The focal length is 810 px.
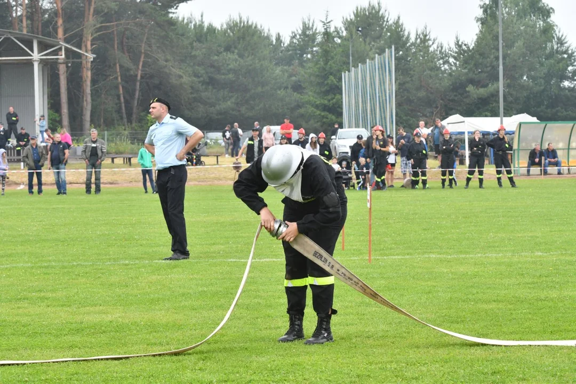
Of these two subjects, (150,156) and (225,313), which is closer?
(225,313)

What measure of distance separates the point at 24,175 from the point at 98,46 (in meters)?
31.3

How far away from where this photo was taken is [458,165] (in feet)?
138

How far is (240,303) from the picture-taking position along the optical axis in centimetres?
827

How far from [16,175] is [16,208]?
46.6 ft

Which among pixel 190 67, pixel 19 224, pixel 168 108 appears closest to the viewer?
pixel 168 108

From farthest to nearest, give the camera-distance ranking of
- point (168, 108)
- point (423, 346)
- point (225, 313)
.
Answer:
point (168, 108), point (225, 313), point (423, 346)

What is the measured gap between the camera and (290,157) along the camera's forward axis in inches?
241

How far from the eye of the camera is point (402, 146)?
2980 cm

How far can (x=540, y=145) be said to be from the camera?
1399 inches

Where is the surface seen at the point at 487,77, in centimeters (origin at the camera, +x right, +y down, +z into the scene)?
(1869, -1078, 7631)

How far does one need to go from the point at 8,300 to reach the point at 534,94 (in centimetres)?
7652

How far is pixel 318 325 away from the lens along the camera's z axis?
646 cm

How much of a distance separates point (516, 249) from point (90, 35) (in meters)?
48.7

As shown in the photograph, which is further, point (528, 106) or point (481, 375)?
point (528, 106)

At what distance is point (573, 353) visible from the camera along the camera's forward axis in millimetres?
5793

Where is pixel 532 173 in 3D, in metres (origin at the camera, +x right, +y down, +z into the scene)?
(10.21, -0.79, 34.03)

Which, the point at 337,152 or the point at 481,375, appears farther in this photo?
the point at 337,152

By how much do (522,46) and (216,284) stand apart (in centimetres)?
7508

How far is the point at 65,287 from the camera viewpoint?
30.5 feet

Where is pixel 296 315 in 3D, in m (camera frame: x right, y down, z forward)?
(0.07, 1.00, 6.58)

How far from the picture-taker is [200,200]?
24047 millimetres

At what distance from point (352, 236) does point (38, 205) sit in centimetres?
1141
